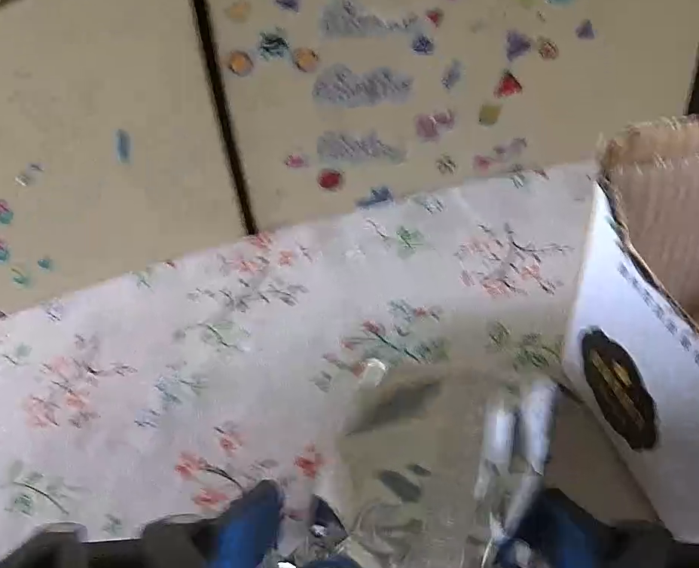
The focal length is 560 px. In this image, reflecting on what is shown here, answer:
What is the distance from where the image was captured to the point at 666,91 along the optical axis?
0.261m

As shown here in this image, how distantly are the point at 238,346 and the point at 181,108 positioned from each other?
99mm

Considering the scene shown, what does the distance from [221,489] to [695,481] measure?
0.133m

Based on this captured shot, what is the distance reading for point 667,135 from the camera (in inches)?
4.85

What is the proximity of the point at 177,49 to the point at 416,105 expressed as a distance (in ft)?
0.346

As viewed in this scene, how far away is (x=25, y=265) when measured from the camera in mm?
233

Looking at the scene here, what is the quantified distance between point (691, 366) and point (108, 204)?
0.225m

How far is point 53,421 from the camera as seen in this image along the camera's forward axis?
195 millimetres

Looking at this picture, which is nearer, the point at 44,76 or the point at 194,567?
the point at 194,567

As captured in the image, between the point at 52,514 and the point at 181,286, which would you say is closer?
the point at 52,514

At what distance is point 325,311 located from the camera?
0.216 metres

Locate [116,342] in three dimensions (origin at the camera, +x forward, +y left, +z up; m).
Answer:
(0.219, 0.098, -0.021)

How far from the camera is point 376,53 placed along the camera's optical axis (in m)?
0.220

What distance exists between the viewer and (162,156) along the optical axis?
224mm

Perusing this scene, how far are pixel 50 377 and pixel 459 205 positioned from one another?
0.199 metres

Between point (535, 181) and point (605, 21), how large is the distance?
91mm

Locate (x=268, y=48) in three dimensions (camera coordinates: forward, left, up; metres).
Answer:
(0.208, 0.034, 0.094)

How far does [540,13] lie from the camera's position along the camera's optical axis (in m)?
0.221

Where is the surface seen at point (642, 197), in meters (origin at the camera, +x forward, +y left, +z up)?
(0.127, -0.073, 0.024)

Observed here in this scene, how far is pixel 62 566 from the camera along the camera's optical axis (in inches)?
2.70

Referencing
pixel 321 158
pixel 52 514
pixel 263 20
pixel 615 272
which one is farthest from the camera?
pixel 321 158

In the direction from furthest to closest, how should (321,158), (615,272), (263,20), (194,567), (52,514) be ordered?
(321,158) > (263,20) > (52,514) > (615,272) > (194,567)

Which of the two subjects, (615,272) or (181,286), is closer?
(615,272)
